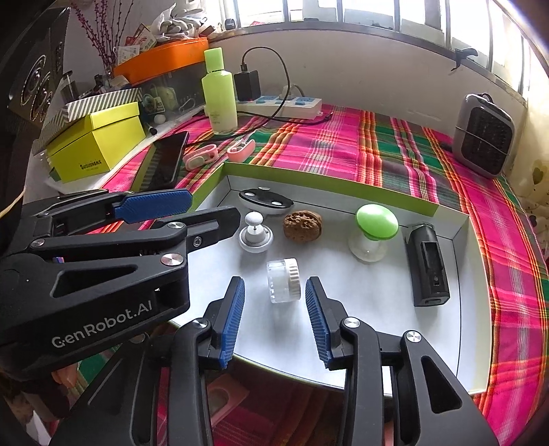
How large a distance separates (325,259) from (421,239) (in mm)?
78

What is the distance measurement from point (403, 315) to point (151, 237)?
0.154m

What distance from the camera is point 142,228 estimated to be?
0.648 ft

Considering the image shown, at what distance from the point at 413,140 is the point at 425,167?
0.333 ft

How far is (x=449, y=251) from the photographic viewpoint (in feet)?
0.465

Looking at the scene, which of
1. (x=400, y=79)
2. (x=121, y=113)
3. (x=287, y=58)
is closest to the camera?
(x=121, y=113)

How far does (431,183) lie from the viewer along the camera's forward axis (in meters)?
0.200

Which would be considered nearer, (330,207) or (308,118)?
(330,207)

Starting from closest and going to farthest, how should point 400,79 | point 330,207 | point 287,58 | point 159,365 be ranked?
point 159,365 < point 330,207 < point 400,79 < point 287,58

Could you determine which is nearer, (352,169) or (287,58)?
(352,169)

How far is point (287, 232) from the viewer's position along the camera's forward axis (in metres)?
0.157

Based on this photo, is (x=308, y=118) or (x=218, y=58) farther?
(x=308, y=118)

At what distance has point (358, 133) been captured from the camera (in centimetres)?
29.7

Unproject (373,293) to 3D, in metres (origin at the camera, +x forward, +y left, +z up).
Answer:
(0.132, -0.071, -0.044)

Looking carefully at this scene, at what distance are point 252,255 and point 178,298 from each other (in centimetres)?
10.4

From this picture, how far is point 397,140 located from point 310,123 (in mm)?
152

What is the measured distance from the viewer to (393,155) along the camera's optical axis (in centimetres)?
24.2

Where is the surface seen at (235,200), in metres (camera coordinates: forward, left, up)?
(0.205, 0.036, 0.029)

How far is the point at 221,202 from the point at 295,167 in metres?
0.095

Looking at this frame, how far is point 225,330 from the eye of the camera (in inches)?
2.96

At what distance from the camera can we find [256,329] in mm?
125

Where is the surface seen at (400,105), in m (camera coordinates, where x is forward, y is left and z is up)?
(0.385, -0.318, 0.311)

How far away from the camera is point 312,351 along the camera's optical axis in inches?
4.42
